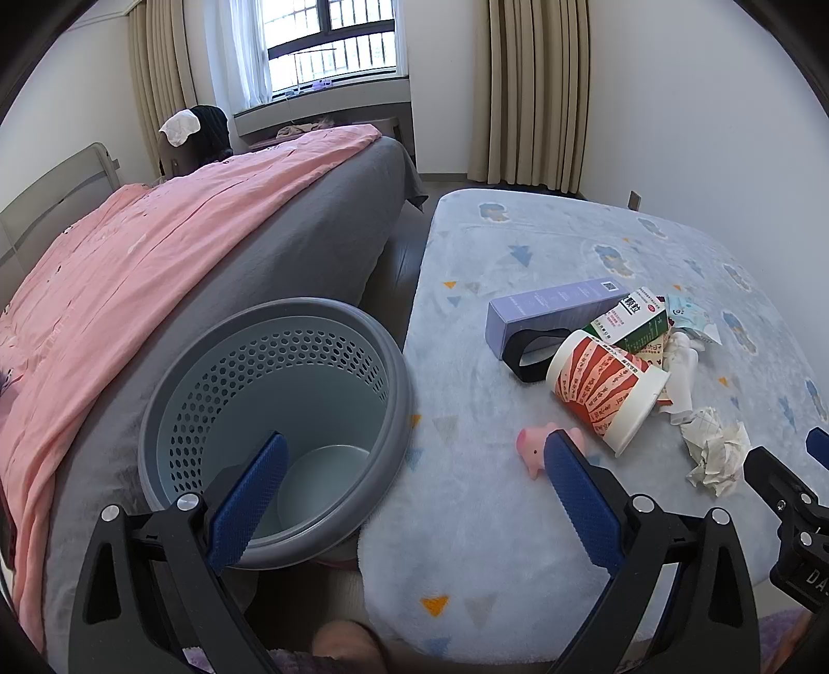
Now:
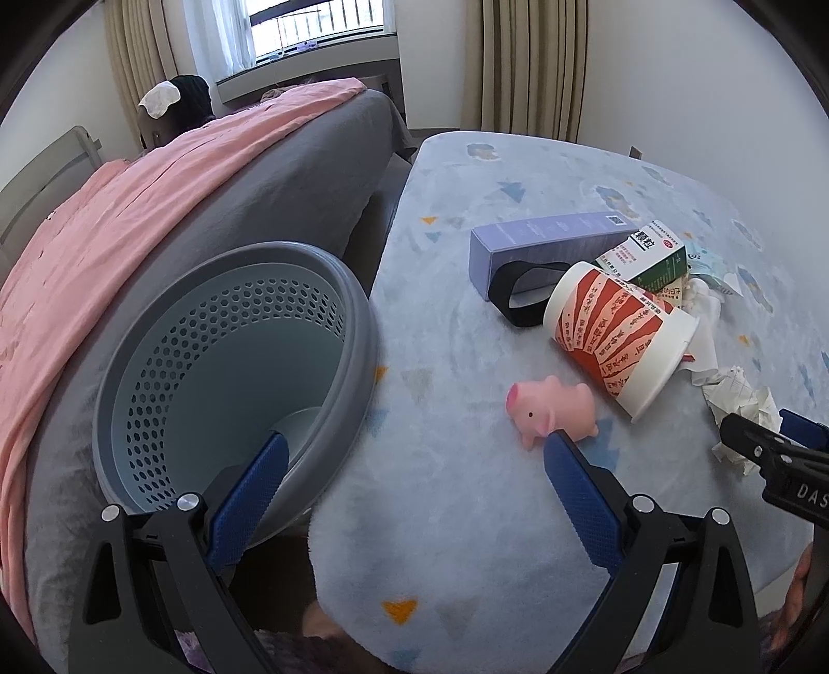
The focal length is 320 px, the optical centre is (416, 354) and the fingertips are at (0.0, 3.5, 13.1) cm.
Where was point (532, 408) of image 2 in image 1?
[537, 446]
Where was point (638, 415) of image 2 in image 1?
[619, 451]
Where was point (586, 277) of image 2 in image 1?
[580, 344]
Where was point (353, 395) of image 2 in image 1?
[398, 436]
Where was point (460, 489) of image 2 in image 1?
[480, 509]
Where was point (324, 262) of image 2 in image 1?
[361, 320]
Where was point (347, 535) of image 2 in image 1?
[392, 547]
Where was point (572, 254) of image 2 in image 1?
[571, 320]
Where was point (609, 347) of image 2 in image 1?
[596, 399]
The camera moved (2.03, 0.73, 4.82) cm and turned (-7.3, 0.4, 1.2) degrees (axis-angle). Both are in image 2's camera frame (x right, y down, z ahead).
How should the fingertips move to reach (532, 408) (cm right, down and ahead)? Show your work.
Same point in image 1: (537, 446)
Lens distortion: small
Corrected for the turn = (537, 446) rotated by (7.3, -0.4, -1.2) degrees = (533, 401)
Parallax in y = 401 - 408 = -7 px, too small to triangulate
Depth ≈ 14.4 cm
Right of the camera ≈ 5.6 cm
Down from the camera ≈ 2.6 cm
From the fingertips = (right, down, depth) - fingertips = (5.6, 2.6, 14.4) - (0.0, 3.5, 13.1) = (5.6, -0.9, 1.3) cm
Between the fingers? no
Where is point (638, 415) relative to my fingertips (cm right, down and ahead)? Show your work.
Same point in image 1: (619, 451)
Lens distortion: too large to triangulate
Depth ≈ 13.6 cm
Right of the camera ≈ 11.7 cm
Down from the camera ≈ 3.2 cm
From the fingertips = (right, down, depth) - fingertips = (11.7, 3.2, 13.6) - (0.0, 3.5, 13.1) = (11.7, -0.3, 0.5) cm
Between the fingers? no
